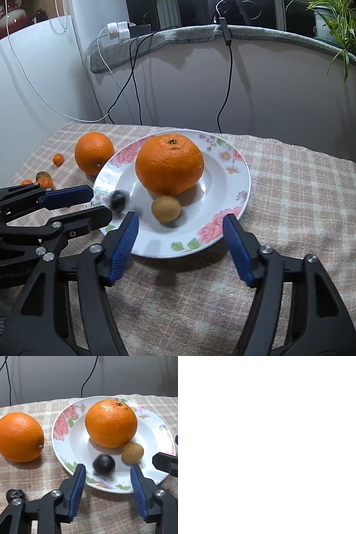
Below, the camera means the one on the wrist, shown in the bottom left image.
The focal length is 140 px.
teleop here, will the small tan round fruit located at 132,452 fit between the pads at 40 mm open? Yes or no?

Yes.

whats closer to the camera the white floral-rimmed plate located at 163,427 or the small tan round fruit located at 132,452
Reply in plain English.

Of the white floral-rimmed plate located at 163,427 and the small tan round fruit located at 132,452, nearest the camera position is the small tan round fruit.

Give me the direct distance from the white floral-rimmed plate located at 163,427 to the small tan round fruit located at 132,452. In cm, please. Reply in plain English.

In the real scene, the white floral-rimmed plate located at 163,427 and the small tan round fruit located at 132,452 are separated by 8.4 cm, point to point.

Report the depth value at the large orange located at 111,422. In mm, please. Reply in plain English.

The large orange located at 111,422 sits 163 mm from the camera.

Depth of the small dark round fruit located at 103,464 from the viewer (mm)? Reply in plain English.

The camera is separated from the small dark round fruit located at 103,464 by 144 mm.

